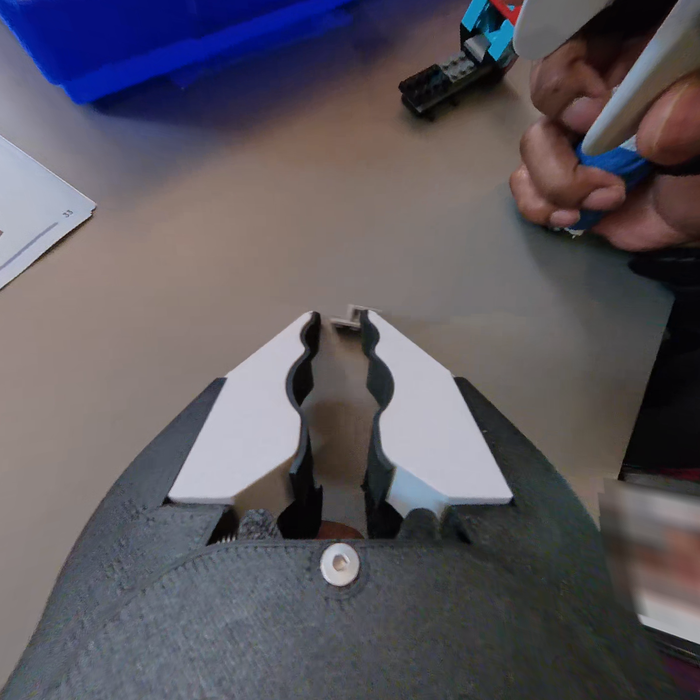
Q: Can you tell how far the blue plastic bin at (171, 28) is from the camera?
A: 132 millimetres
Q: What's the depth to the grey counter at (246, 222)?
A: 157 millimetres
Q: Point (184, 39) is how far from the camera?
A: 138 millimetres
